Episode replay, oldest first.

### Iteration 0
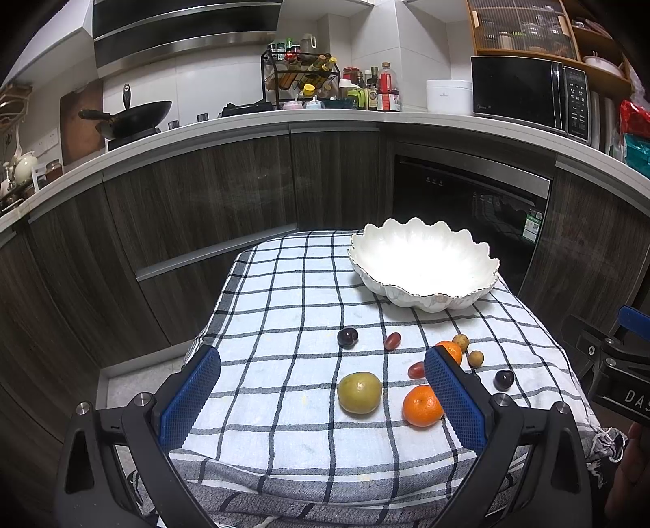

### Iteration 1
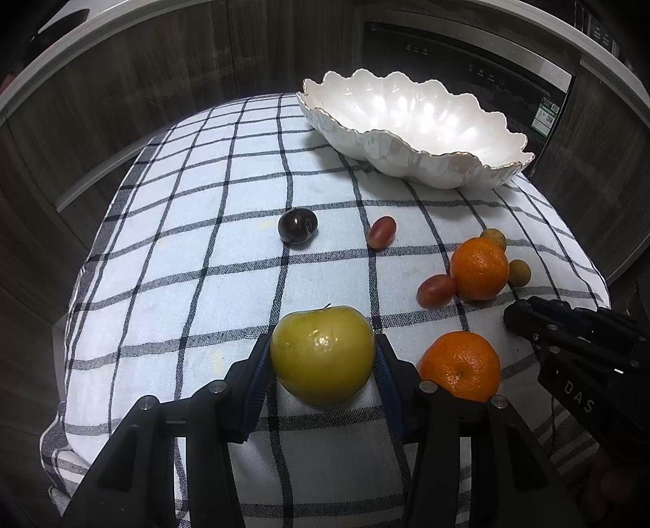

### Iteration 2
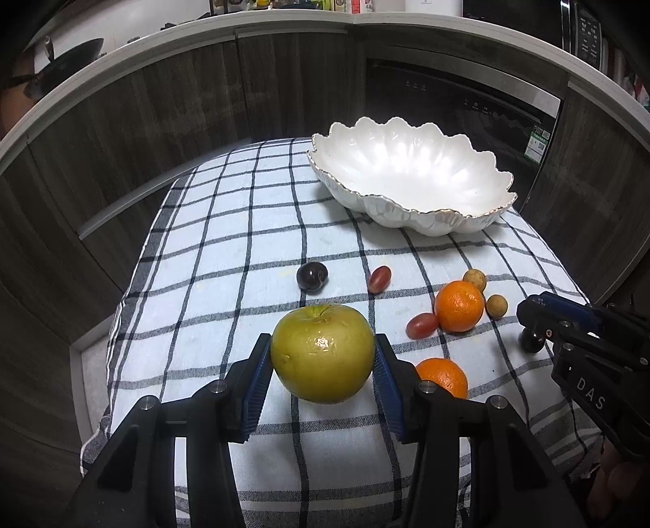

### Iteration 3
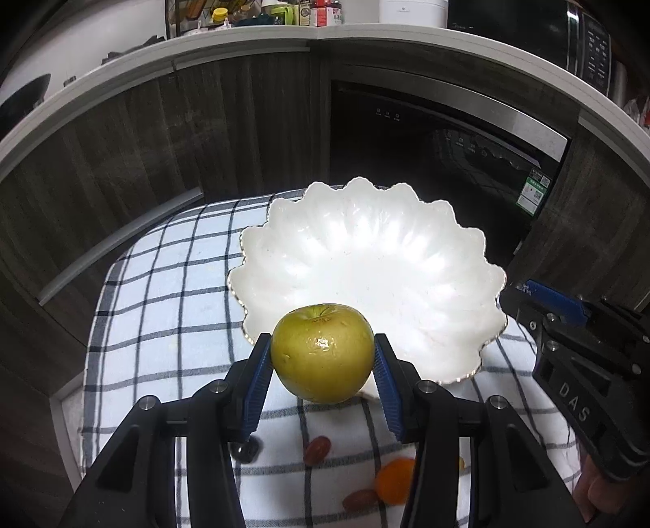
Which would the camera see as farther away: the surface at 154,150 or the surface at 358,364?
the surface at 154,150

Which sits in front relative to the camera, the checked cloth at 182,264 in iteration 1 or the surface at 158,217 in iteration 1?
the checked cloth at 182,264 in iteration 1

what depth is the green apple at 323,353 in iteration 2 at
9.2 cm

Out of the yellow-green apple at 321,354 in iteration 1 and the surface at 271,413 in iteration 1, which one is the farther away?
the surface at 271,413 in iteration 1

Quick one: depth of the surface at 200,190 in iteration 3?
57.2 cm

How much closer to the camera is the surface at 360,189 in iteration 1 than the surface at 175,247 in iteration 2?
5.5 cm

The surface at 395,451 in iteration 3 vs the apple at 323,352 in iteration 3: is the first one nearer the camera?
no

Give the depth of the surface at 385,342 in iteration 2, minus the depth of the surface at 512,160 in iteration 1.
-10.2 cm

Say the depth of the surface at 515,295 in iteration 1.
16.0 cm

